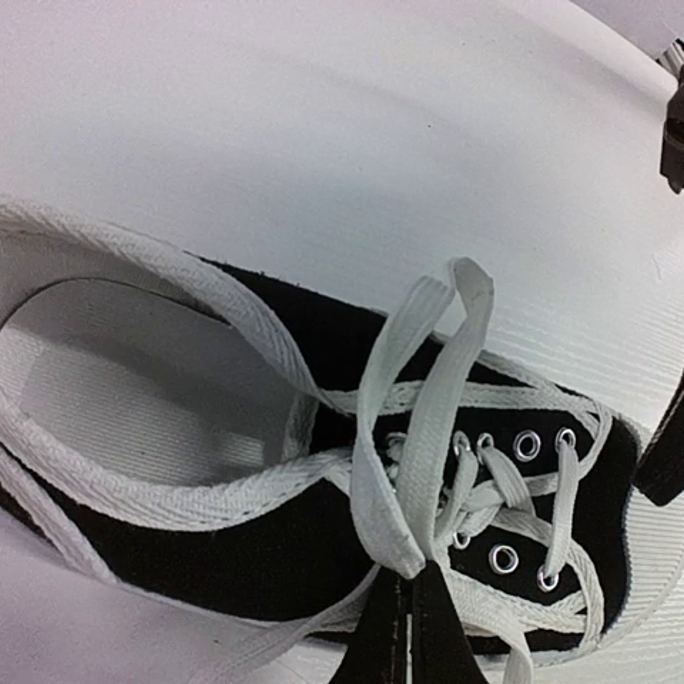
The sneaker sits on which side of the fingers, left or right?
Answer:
Left.
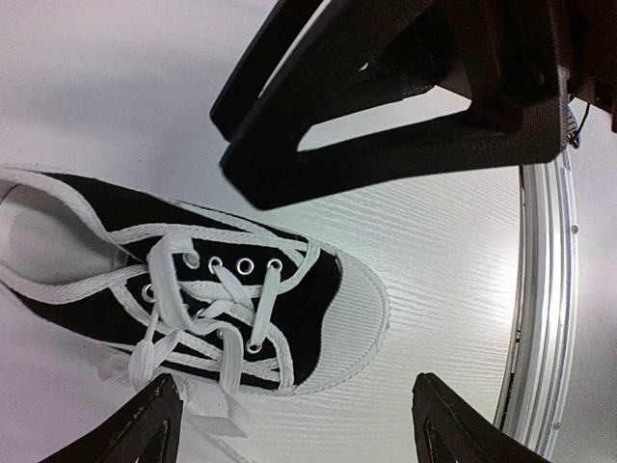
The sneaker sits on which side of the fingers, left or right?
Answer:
Left.
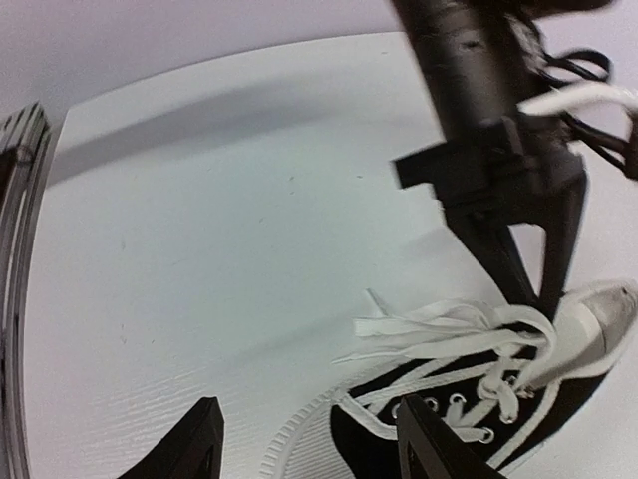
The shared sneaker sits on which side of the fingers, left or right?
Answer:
Right.
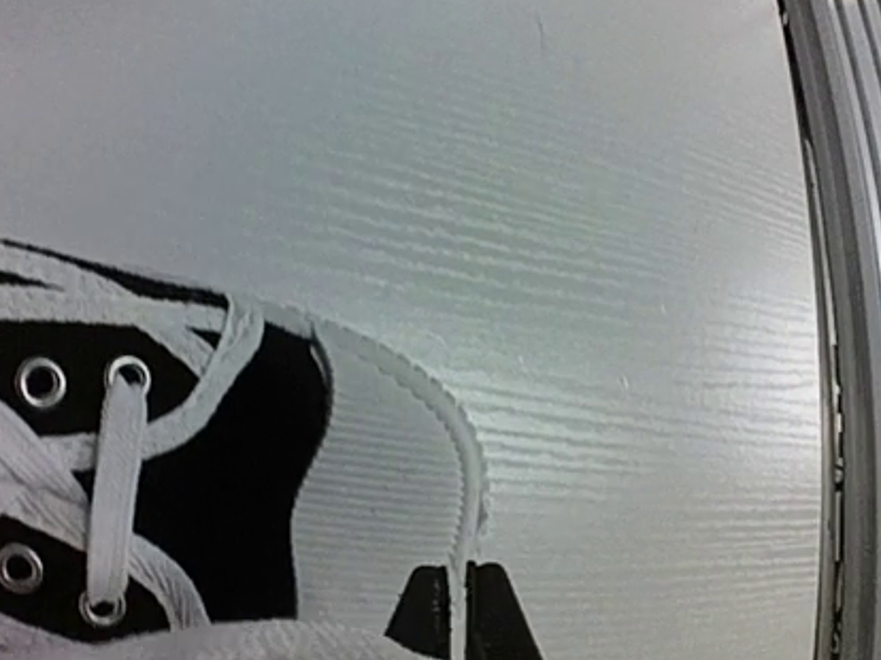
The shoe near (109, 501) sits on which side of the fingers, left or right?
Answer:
Left.
